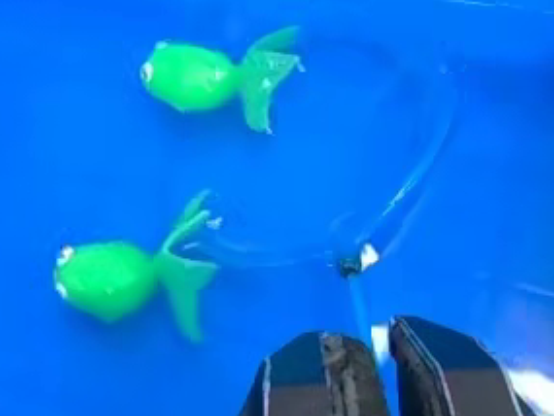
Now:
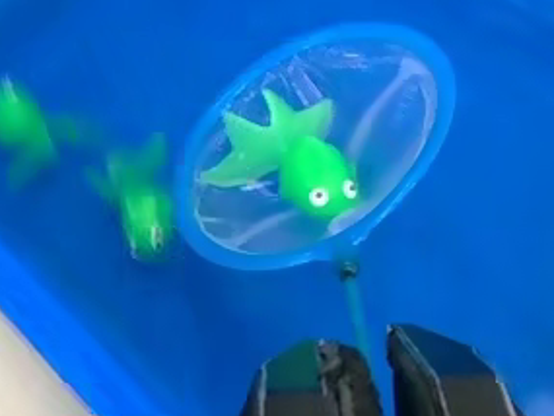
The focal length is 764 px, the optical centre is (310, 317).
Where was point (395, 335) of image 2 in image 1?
on the gripper
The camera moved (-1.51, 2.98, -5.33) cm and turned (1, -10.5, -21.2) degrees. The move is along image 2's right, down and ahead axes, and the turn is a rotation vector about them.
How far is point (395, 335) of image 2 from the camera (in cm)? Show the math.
Same point in image 1: it moves with the camera, so can't triangulate
Estimated depth: about 8.8 cm
